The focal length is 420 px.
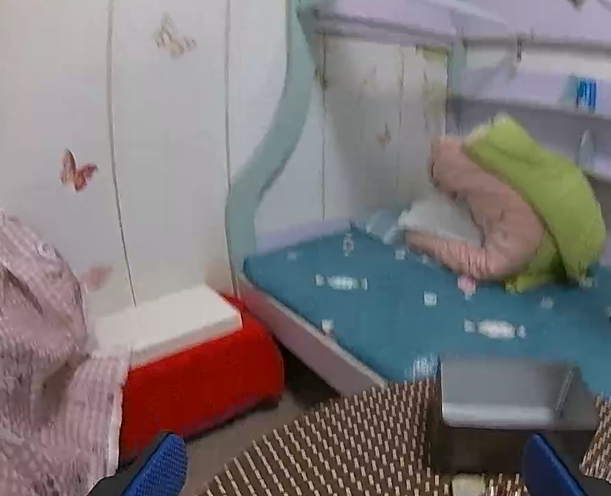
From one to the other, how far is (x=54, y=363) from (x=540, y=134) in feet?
6.200

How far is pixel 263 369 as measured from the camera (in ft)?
4.276

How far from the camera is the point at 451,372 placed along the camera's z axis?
0.376 meters

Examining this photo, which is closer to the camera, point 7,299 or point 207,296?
point 7,299

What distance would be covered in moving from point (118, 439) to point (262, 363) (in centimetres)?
52.2

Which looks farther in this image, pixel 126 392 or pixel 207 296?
pixel 207 296

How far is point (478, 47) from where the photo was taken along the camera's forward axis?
69.02 inches

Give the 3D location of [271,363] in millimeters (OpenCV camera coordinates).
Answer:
(-115, 369, 1314)

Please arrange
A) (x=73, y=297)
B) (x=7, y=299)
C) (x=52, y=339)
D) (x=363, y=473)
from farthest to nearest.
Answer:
1. (x=73, y=297)
2. (x=52, y=339)
3. (x=7, y=299)
4. (x=363, y=473)

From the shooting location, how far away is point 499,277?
1251 mm

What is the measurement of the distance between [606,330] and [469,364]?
37.33 inches

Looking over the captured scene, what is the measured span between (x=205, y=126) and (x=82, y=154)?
421 mm

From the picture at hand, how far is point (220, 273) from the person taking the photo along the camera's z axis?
1.537 meters

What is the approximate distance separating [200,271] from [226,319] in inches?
12.64

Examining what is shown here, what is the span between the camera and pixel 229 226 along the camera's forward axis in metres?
1.496

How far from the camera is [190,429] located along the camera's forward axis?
1195mm

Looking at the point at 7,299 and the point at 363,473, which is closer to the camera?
the point at 363,473

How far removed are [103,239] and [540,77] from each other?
1817mm

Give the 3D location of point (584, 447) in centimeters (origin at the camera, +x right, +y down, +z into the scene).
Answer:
(23.7, 16.3, 26.7)

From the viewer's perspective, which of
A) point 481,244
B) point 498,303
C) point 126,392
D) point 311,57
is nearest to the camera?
point 126,392

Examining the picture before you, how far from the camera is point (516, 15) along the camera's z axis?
1509 mm

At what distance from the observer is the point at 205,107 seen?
4.402ft

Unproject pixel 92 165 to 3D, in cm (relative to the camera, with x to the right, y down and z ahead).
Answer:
(-67.3, -28.1, 118.9)
